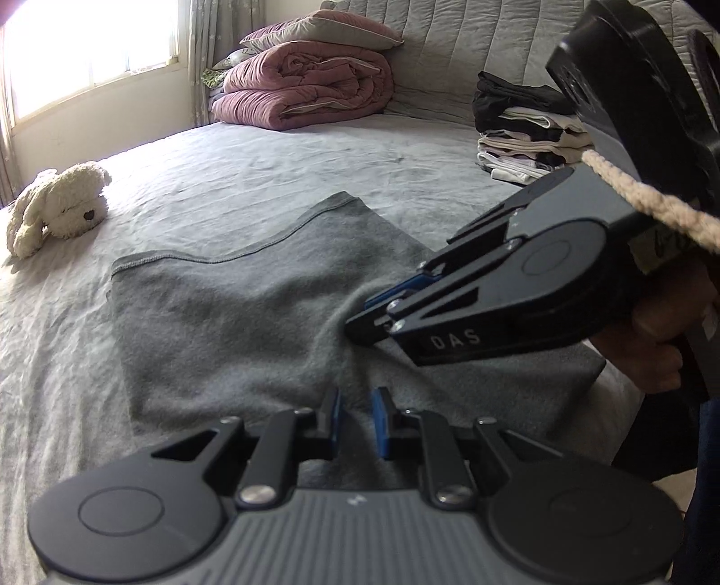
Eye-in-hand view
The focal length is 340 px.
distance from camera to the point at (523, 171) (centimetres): 46.3
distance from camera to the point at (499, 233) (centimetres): 15.1
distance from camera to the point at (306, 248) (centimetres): 27.3
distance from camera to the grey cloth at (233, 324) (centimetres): 19.9
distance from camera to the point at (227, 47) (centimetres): 173.9
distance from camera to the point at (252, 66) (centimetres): 90.0
